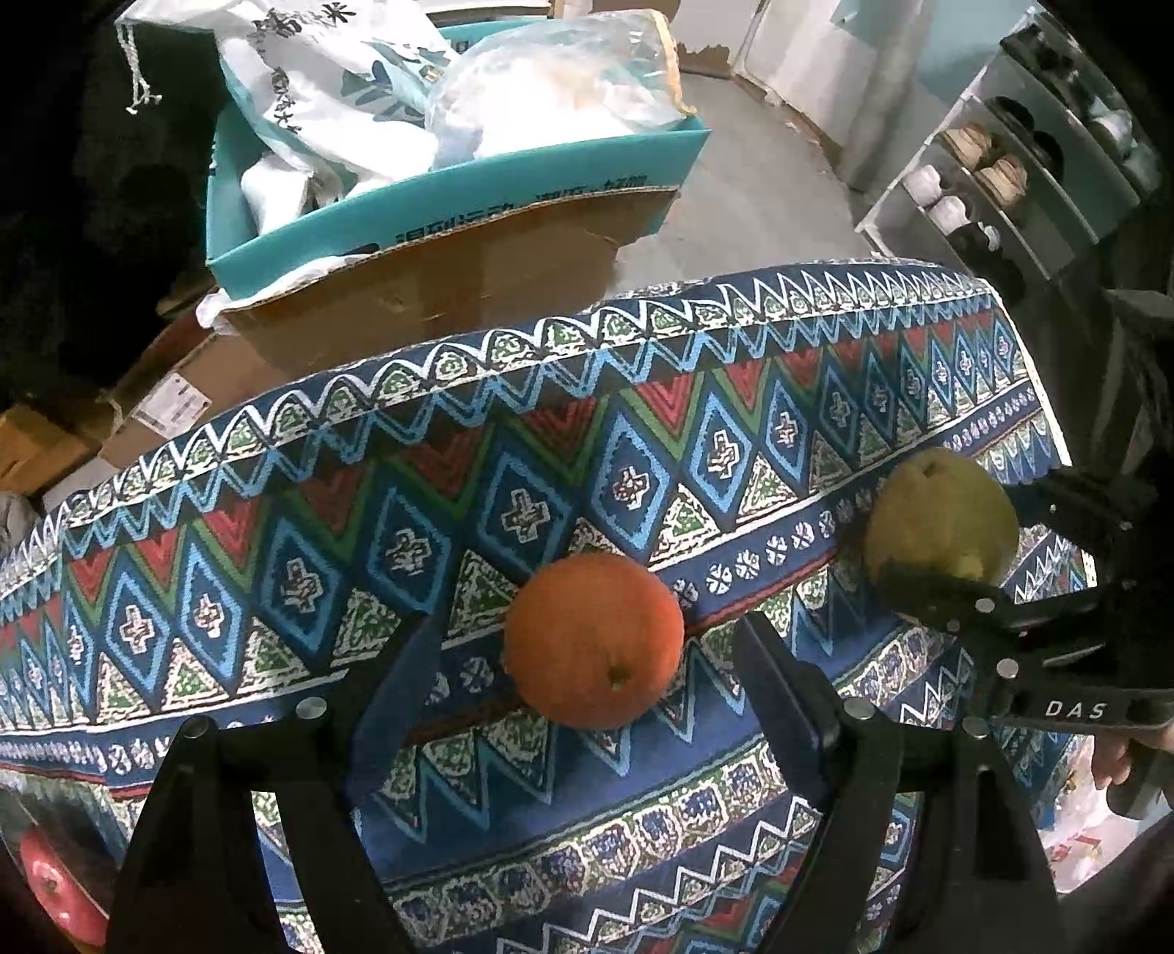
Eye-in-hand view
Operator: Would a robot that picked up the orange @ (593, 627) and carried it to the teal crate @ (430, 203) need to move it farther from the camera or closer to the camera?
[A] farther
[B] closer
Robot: [A] farther
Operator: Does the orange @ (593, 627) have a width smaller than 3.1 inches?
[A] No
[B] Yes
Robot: [B] Yes
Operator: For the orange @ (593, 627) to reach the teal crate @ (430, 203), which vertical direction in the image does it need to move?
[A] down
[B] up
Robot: [B] up
